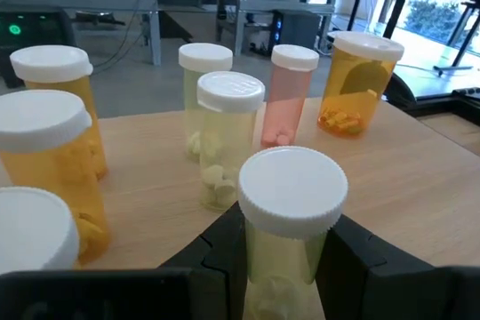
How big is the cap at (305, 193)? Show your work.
Real size ≈ 2.4 cm
Edges: (239, 183), (344, 200)
Size in pixels = √((344 - 239)² + (200 - 183)²) = 106 px
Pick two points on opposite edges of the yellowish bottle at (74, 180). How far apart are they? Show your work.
Real size ≈ 5.9 cm
Edges: (13, 93), (108, 228)
Size in pixels = √((108 - 13)² + (228 - 93)²) = 165 px
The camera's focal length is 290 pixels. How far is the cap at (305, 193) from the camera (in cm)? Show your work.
Depth = focal length × real size / size in pixels = 290 × 2.4 / 106 = 6.6 cm
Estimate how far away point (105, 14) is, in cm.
290.1
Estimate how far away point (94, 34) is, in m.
2.676
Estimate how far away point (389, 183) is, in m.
0.176
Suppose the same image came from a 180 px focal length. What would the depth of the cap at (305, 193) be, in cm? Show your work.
Depth = focal length × real size / size in pixels = 180 × 2.4 / 106 = 4.1 cm
